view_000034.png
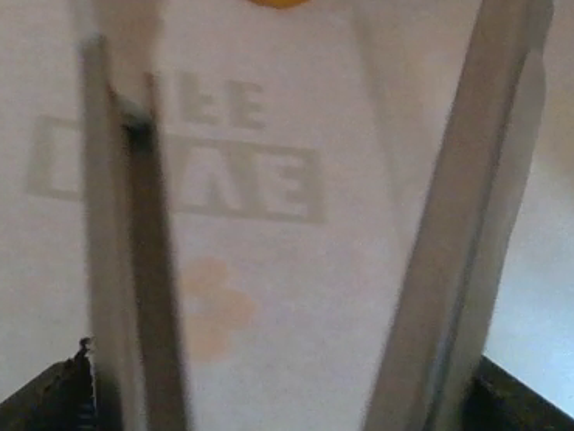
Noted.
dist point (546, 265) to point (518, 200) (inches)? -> ~0.9 in
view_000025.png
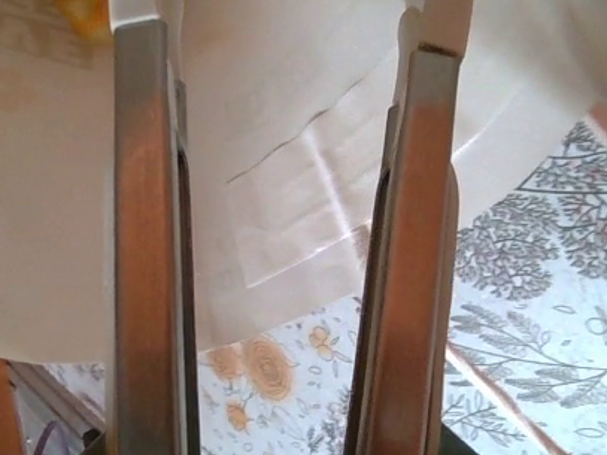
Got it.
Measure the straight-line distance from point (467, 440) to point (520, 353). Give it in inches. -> Just about 2.0 in.
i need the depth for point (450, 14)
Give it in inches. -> Looks like 3.5 in.
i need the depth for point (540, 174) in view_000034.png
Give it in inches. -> That's 7.4 in.
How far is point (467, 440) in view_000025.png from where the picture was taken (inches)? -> 9.5 in from the camera.
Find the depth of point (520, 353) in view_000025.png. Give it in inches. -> Somewhere near 8.5 in.
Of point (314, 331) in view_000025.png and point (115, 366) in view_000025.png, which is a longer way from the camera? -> Point (314, 331) in view_000025.png is farther.
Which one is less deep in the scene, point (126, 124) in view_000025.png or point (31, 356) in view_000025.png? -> Point (126, 124) in view_000025.png is the nearer one.
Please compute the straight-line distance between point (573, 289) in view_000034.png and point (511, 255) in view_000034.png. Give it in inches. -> roughly 0.8 in
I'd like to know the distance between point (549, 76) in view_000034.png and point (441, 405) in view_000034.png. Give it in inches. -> roughly 5.0 in
